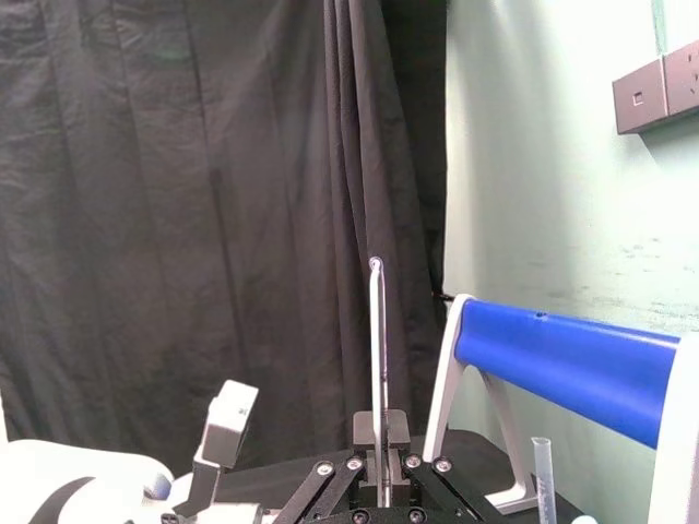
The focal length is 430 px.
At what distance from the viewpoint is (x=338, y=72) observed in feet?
3.287

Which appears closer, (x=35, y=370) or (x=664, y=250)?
(x=664, y=250)

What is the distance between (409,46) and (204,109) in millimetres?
568

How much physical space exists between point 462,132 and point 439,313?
543 millimetres

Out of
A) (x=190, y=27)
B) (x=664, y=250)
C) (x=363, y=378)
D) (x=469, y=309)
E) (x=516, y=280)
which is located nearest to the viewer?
(x=469, y=309)

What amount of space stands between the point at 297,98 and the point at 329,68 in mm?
167

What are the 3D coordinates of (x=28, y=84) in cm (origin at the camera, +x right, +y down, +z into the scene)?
(-87.4, -49.7, 114.8)

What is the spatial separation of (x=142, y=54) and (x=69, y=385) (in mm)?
924

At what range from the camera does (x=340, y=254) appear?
1.016 m

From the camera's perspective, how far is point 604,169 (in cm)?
76.0

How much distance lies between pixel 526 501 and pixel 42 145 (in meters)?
1.375

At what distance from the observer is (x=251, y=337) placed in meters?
1.174

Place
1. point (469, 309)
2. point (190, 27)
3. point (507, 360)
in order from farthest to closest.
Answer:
point (190, 27), point (469, 309), point (507, 360)

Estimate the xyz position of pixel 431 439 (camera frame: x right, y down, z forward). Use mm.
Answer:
(92, 201, 504)

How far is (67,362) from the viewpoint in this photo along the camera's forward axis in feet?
3.826

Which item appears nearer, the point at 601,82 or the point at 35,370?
the point at 601,82

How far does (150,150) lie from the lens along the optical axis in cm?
114.9

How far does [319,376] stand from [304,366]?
52 millimetres

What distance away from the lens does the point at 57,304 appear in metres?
1.161

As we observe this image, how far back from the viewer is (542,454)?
17.05 inches

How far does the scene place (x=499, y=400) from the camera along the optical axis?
523 millimetres

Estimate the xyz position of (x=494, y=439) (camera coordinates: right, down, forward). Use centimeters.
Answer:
(40.1, 48.7, 122.1)

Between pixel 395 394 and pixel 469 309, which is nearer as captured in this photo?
pixel 469 309
